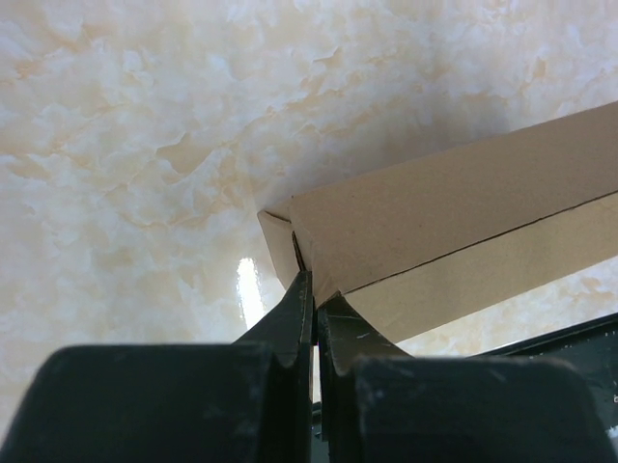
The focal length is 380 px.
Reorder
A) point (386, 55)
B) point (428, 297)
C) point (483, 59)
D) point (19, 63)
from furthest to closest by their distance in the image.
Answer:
point (483, 59)
point (386, 55)
point (19, 63)
point (428, 297)

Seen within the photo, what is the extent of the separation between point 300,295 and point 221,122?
235 millimetres

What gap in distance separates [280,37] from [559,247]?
0.26 metres

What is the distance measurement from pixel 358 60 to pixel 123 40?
0.19 meters

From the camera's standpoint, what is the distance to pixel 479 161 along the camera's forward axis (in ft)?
0.66

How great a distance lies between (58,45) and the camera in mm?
276

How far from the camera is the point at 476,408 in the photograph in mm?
30

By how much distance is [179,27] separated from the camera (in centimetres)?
29.4

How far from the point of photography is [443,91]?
350 mm

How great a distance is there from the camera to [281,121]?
1.048 ft

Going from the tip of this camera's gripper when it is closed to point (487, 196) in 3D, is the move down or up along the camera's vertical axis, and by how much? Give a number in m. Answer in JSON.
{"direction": "up", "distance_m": 0.036}

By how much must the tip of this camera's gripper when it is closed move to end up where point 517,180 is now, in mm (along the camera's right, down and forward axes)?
(99, -44, 35)

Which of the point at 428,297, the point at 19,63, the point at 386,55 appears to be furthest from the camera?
the point at 386,55

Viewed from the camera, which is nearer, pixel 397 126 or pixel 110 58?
pixel 110 58

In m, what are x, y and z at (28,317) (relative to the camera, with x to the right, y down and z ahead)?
(-0.223, 0.067, 0.291)

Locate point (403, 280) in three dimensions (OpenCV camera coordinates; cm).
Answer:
(3.4, 1.8, 14.4)

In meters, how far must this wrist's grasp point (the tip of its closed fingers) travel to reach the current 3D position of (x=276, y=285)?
0.19

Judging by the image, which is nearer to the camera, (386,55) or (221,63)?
(221,63)

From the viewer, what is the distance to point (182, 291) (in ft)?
1.04

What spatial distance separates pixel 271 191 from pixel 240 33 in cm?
13.1

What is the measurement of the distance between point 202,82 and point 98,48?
79 millimetres

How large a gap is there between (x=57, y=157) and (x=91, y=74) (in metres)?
0.07

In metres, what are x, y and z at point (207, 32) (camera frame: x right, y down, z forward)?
(-0.085, -0.160, 0.298)

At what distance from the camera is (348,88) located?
329 mm

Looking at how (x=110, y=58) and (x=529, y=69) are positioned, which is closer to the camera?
(x=110, y=58)

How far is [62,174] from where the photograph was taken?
286mm

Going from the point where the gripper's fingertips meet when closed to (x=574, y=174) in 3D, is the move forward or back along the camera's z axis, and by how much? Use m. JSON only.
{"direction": "forward", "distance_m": 0.034}
